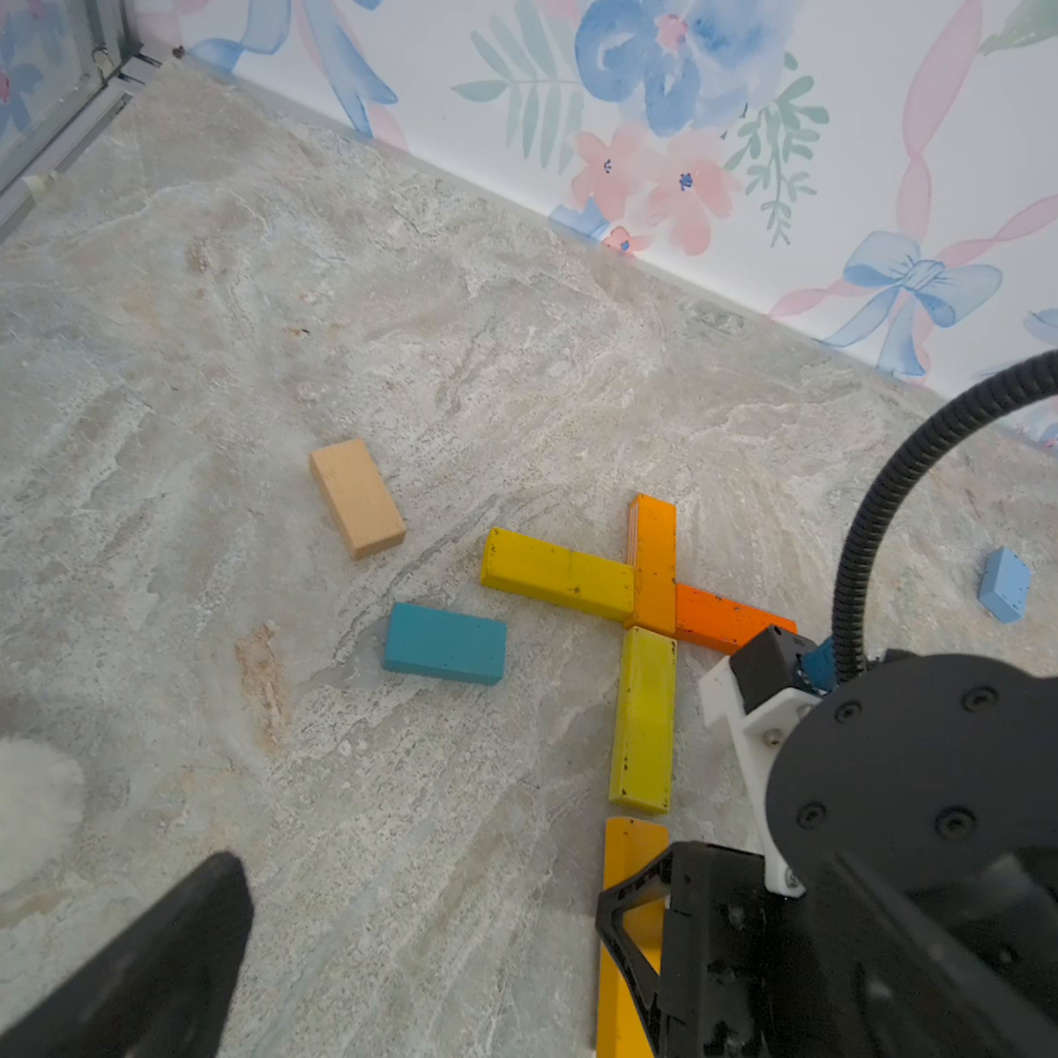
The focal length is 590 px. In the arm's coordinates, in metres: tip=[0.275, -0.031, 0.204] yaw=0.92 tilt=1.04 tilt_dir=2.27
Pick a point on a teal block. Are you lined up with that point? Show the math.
Teal block: at (443, 641)
Spot straight below the gripper: (379, 897)
Error right in the picture: about 0.016 m
Error up in the picture: about 0.103 m
Picture right, in the arm's axes = (cos(yaw), sin(yaw)) = (cos(0.92), sin(0.92)) = (0.606, 0.796)
Picture up, in the arm's axes = (-sin(yaw), cos(yaw)) = (-0.796, 0.606)
Move = error right * picture right + error up * picture up = 0.016 * (0.606, 0.796) + 0.103 * (-0.796, 0.606) = (-0.072, 0.075) m
Goal = tip + move = (0.275, -0.031) + (-0.072, 0.075) = (0.203, 0.044) m
Length of the move = sqrt((-0.072)^2 + 0.075^2) = 0.104 m
Lined up (within 0.02 m)? 0.104 >= 0.02, so no
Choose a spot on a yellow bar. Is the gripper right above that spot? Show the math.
Yellow bar: at (558, 575)
Spot straight below the gripper: (379, 897)
Error right in the picture: about 0.078 m
Error up in the picture: about 0.146 m
Picture right, in the arm's axes = (cos(yaw), sin(yaw)) = (cos(0.92), sin(0.92)) = (0.606, 0.796)
Picture up, in the arm's axes = (-sin(yaw), cos(yaw)) = (-0.796, 0.606)
Move = error right * picture right + error up * picture up = 0.078 * (0.606, 0.796) + 0.146 * (-0.796, 0.606) = (-0.069, 0.151) m
Goal = tip + move = (0.275, -0.031) + (-0.069, 0.151) = (0.206, 0.120) m
Length of the move = sqrt((-0.069)^2 + 0.151^2) = 0.166 m
Lined up (within 0.02 m)? 0.166 >= 0.02, so no
